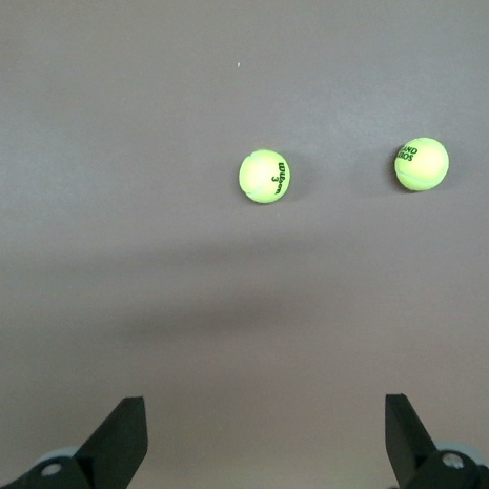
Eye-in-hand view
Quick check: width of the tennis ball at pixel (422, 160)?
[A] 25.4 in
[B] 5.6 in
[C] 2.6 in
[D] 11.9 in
C
